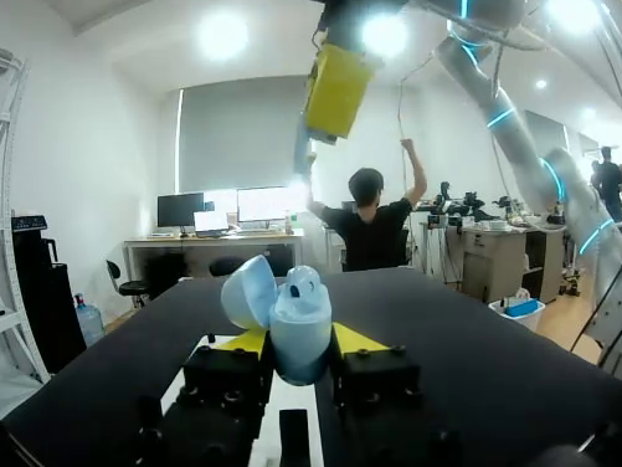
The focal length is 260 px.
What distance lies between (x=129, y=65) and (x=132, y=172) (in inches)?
44.70

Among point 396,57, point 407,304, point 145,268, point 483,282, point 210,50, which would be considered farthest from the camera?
point 145,268

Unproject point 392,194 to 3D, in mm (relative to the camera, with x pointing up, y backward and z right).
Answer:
(437, -2832, 928)

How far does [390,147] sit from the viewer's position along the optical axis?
2790 mm

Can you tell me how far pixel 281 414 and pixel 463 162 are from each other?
3.335 meters

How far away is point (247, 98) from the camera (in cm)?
260.5

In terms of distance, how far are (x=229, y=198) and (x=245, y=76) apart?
1421 mm

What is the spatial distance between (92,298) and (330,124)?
2385mm

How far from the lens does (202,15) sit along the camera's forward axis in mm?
1378

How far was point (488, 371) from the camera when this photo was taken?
21.4 cm

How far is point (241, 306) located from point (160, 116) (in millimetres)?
3366

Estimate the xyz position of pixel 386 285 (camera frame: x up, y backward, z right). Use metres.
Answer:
(-0.122, -0.594, 0.180)

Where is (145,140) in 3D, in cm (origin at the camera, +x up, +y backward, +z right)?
(102.0, -234.1, -182.0)

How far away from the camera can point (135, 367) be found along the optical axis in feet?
0.818

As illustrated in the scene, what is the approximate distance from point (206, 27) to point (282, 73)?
1.139 m

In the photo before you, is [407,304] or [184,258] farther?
[184,258]

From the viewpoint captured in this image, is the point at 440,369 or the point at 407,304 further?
the point at 407,304

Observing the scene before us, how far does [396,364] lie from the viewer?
82 mm

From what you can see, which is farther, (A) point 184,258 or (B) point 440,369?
(A) point 184,258

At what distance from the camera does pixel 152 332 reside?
0.357 meters

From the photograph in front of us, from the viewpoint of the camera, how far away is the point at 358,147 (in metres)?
2.764

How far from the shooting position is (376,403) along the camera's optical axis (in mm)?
73

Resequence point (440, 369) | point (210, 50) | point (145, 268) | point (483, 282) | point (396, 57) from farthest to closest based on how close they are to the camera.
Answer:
point (145, 268) > point (396, 57) > point (210, 50) > point (483, 282) > point (440, 369)
